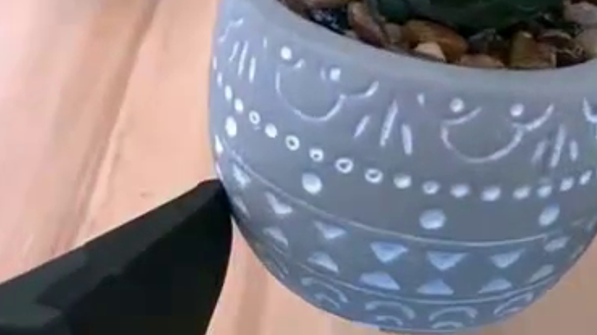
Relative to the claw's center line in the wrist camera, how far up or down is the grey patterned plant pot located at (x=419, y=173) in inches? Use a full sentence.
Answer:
From the hand camera's perspective, the grey patterned plant pot located at (x=419, y=173) is offset from the gripper centerline by 0.8 in up.
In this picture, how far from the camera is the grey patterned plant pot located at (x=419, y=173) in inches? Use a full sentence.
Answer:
The z-distance from the camera to the grey patterned plant pot located at (x=419, y=173) is 3.1 in.
